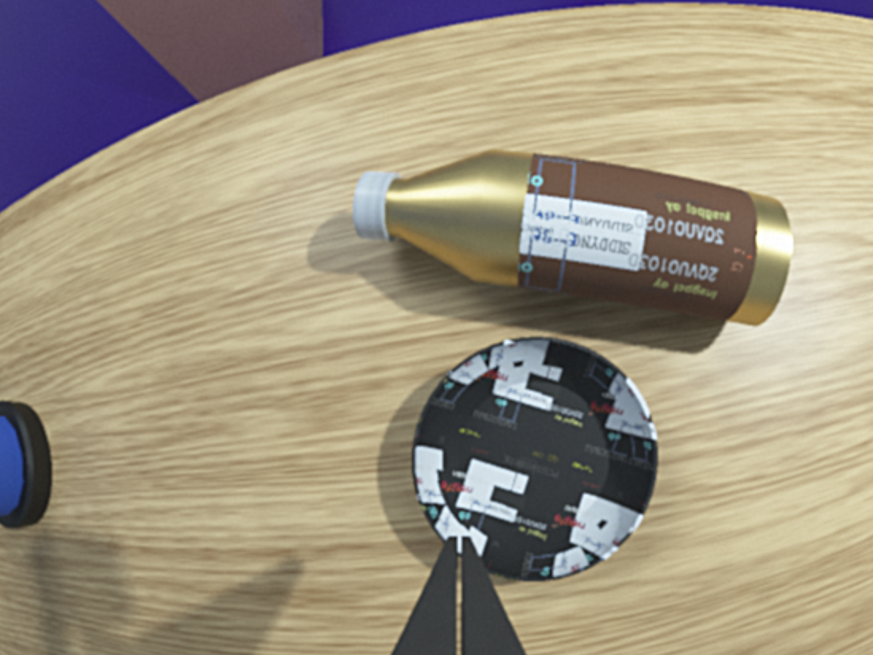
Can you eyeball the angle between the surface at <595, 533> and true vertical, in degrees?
39
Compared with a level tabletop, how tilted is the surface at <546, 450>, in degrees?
0
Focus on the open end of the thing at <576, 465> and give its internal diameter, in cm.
9.4
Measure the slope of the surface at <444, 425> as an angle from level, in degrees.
50
